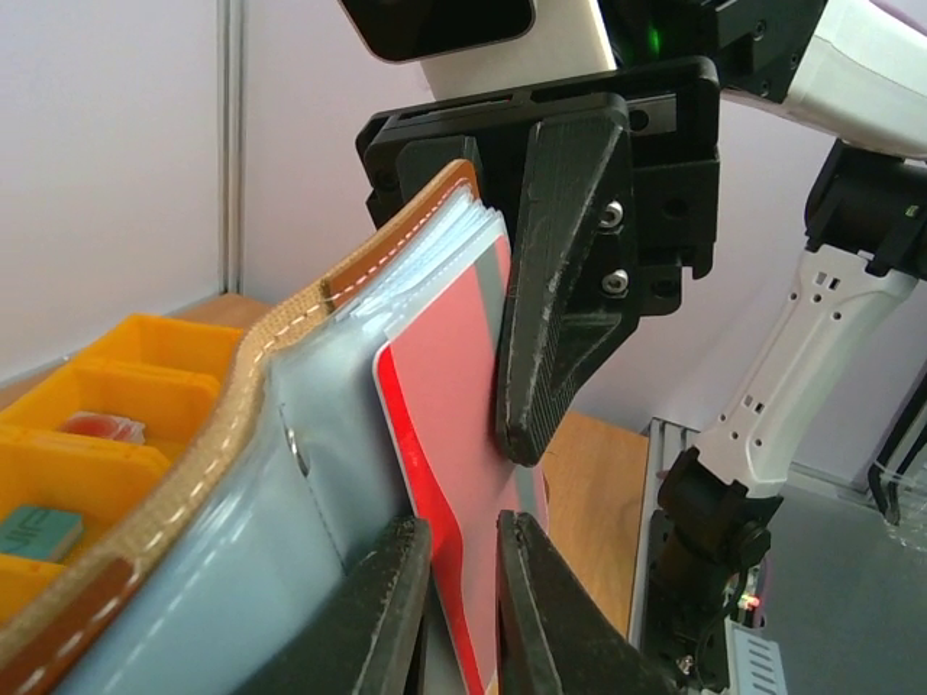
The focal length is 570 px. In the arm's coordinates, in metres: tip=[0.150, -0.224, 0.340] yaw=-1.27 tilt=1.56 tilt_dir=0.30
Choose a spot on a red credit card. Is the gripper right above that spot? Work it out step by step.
Red credit card: pixel (436, 369)
Going straight down, the gripper lands at: (462, 544)
Offset right in the picture ≈ -0.009 m
Offset up in the picture ≈ 0.008 m
Picture right, in the arm's axes = (cos(yaw), sin(yaw)) = (cos(-1.27), sin(-1.27)) = (0.296, -0.955)
Picture up, in the arm's axes = (-sin(yaw), cos(yaw)) = (0.955, 0.296)
Move = offset right × picture right + offset up × picture up = -0.009 × (0.296, -0.955) + 0.008 × (0.955, 0.296) = (0.005, 0.011) m
Target = tip + move = (0.150, -0.224) + (0.005, 0.011) = (0.155, -0.213) m
Length of the move = √(0.005² + 0.011²) = 0.012 m
Lined up (within 0.02 m)? 0.012 < 0.02, so yes
